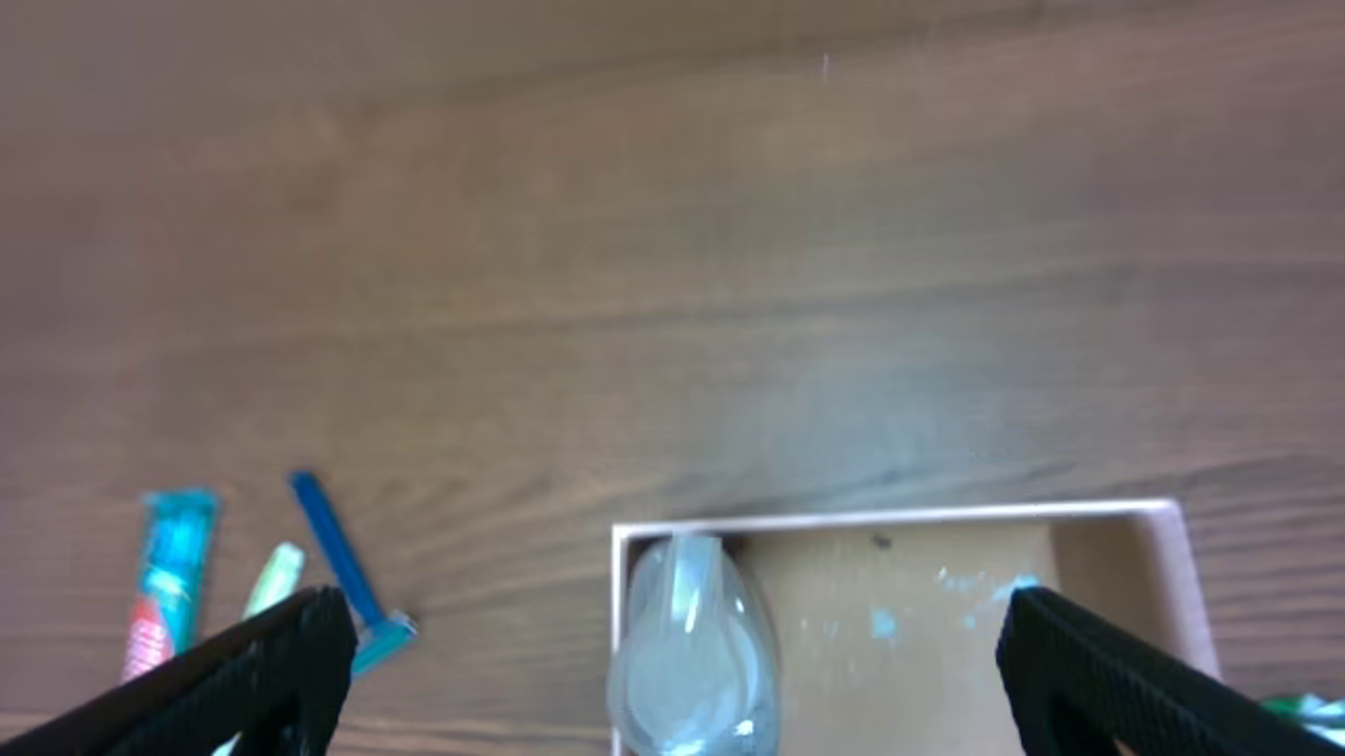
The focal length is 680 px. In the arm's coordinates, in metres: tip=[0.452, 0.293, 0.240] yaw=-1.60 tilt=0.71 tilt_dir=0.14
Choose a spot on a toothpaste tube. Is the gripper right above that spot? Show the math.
Toothpaste tube: at (179, 507)
Where the gripper would land: (741, 580)
Offset right in the picture ≈ -0.318 m
Offset up in the picture ≈ 0.037 m
Picture right, in the arm's axes = (cos(yaw), sin(yaw)) = (cos(-1.60), sin(-1.60)) = (-0.029, -1.000)
Picture up, in the arm's axes = (-sin(yaw), cos(yaw)) = (1.000, -0.029)
Move = offset right · picture right + offset up · picture up = -0.318 · (-0.029, -1.000) + 0.037 · (1.000, -0.029) = (0.046, 0.317) m
New position = tip + move = (0.452, 0.293) + (0.046, 0.317) = (0.498, 0.610) m
Length of the move = √(0.046² + 0.317²) = 0.320 m
Lined up (within 0.02 m)? 0.320 ≥ 0.02, so no
